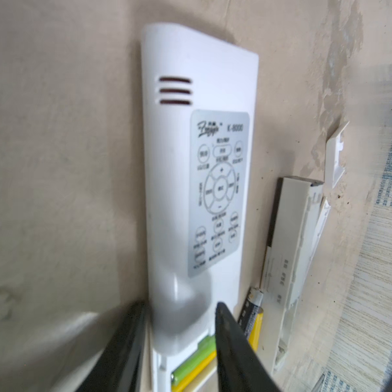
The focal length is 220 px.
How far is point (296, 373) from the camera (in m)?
0.337
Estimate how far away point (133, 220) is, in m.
0.085
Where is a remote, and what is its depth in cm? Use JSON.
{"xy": [200, 190], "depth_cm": 8.2}
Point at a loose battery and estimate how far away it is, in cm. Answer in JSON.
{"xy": [252, 313], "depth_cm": 15.9}
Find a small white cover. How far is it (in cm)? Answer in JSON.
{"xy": [335, 155], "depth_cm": 22.2}
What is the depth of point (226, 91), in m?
0.081
